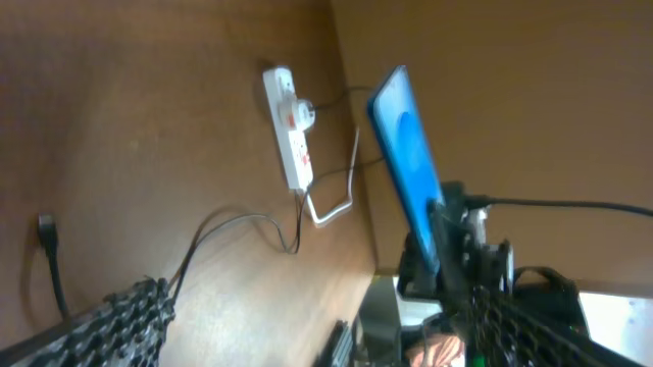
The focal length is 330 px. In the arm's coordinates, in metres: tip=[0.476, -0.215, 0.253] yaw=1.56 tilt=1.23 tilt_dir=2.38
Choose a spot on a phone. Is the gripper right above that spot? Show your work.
Phone: pixel (393, 113)
Where the gripper would land: left of the picture
Gap right in the picture ≈ 0.112 m
Gap up in the picture ≈ 0.118 m
Picture right, in the arm's axes = (cos(yaw), sin(yaw)) = (cos(1.56), sin(1.56)) = (0.011, 1.000)
Picture up, in the arm's axes = (-sin(yaw), cos(yaw)) = (-1.000, 0.011)
Move = gap right · picture right + gap up · picture up = 0.112 · (0.011, 1.000) + 0.118 · (-1.000, 0.011) = (-0.117, 0.113) m
Goal = tip + move = (0.476, -0.215) + (-0.117, 0.113) = (0.359, -0.102) m
Distance to move = √((-0.117)² + 0.113²) = 0.163 m
Lined up (within 0.02 m)? 0.163 ≥ 0.02, so no
